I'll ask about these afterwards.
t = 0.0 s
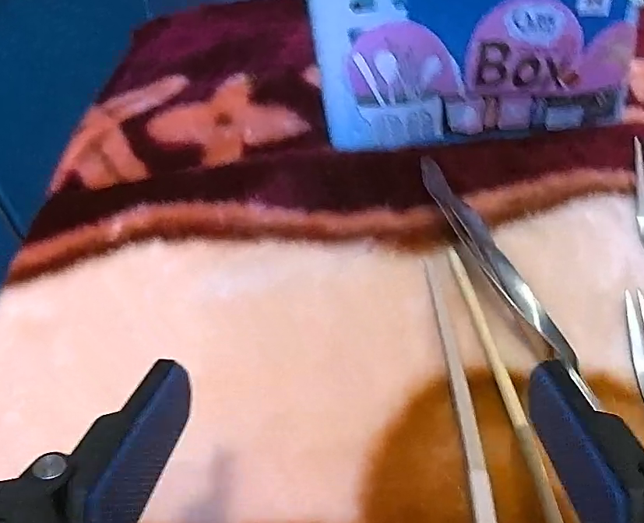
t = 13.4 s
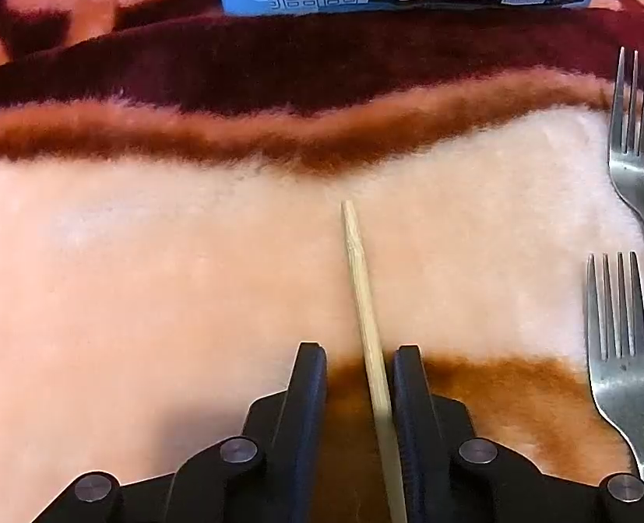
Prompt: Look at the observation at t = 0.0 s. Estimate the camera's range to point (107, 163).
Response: 11.7 inches

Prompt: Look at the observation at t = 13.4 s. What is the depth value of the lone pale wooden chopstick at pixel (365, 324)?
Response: 5.0 inches

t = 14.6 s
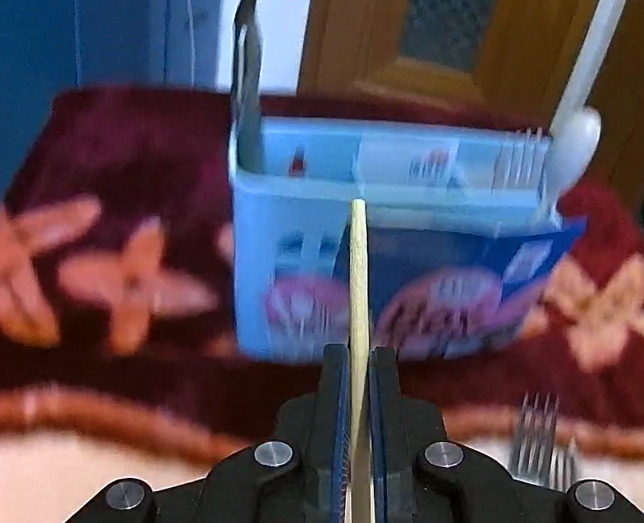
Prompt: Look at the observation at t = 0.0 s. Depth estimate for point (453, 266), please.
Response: 7.3 inches

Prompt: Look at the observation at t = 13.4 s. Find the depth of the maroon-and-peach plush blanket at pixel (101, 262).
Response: 5.3 inches

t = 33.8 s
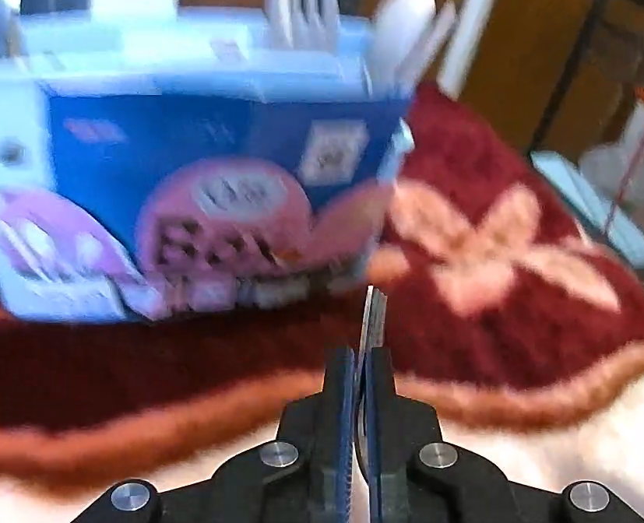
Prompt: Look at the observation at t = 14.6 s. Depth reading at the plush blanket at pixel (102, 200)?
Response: 13.1 inches

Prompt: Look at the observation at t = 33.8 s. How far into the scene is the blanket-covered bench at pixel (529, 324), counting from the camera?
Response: 9.6 inches

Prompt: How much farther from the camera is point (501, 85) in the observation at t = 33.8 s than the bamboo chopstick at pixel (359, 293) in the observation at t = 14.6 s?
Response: 38.4 inches

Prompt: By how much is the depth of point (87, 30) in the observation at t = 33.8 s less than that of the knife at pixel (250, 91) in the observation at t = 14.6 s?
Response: 1.5 inches

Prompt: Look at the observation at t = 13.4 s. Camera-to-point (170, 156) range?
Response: 5.8 inches

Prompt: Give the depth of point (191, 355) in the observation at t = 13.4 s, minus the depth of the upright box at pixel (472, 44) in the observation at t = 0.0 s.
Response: -2.9 inches

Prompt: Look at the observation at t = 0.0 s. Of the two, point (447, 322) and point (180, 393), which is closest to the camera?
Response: point (180, 393)

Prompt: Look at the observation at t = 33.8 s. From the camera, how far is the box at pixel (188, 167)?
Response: 5.8 inches

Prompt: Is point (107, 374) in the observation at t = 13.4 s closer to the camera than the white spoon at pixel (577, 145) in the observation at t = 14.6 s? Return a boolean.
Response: true

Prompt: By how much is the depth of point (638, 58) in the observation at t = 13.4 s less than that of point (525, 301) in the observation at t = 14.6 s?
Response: 4.3 inches

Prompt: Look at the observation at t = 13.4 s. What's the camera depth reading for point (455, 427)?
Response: 3.4 inches

